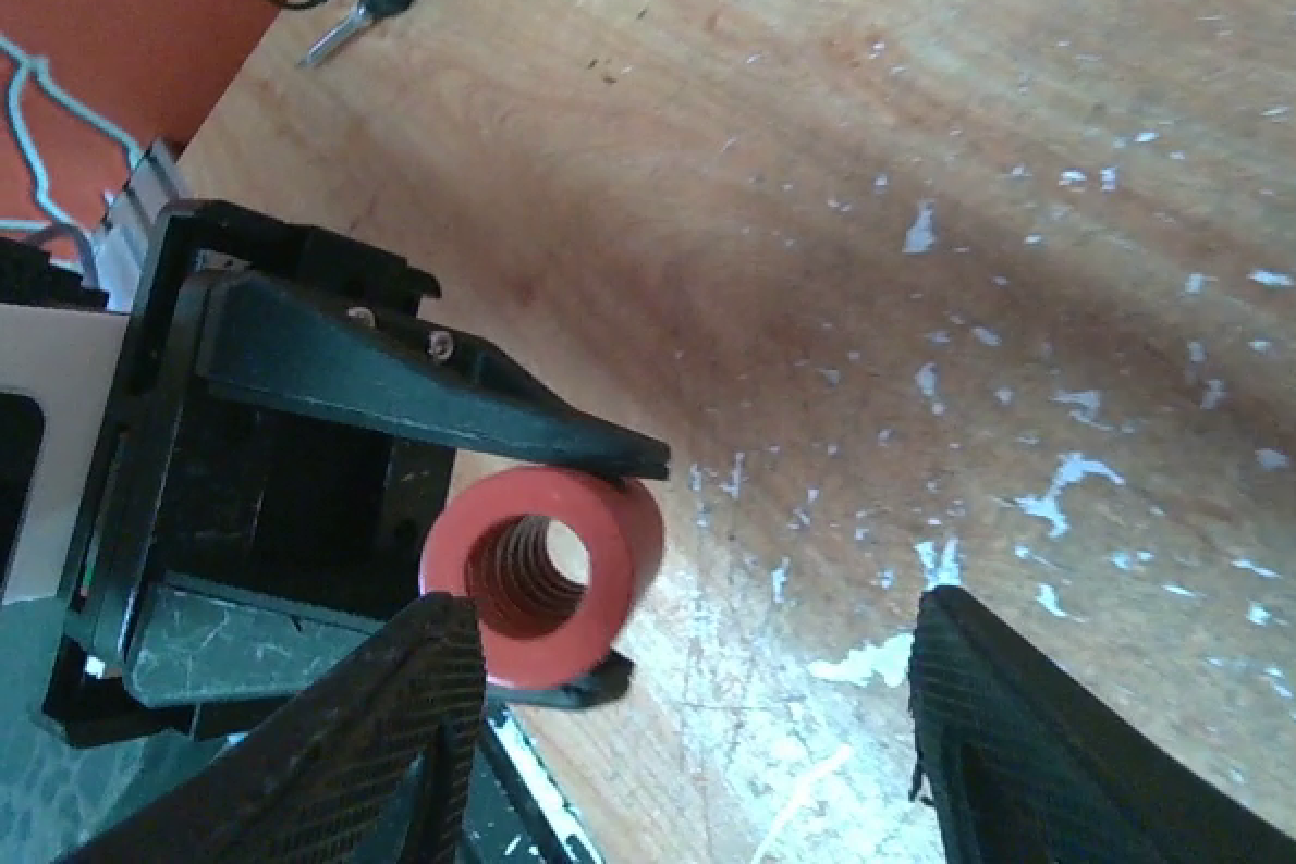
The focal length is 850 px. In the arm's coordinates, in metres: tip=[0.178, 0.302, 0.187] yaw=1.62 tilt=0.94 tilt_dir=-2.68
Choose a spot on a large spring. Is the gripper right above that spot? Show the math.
Large spring: pixel (541, 571)
Going straight down, the gripper lands at: (1006, 647)
Offset right in the image ≈ -0.041 m
Offset up in the image ≈ 0.010 m
Image right, in the arm's axes = (cos(yaw), sin(yaw)) = (cos(1.62), sin(1.62)) = (-0.049, 0.999)
Image up, in the arm's axes = (-sin(yaw), cos(yaw)) = (-0.999, -0.049)
Move = offset right · image right + offset up · image up = -0.041 · (-0.049, 0.999) + 0.010 · (-0.999, -0.049) = (-0.008, -0.041) m
New position = tip + move = (0.178, 0.302) + (-0.008, -0.041) = (0.170, 0.261) m
Length of the move = √((-0.008)² + (-0.041)²) = 0.042 m
Lined up (within 0.02 m)? 0.042 ≥ 0.02, so no
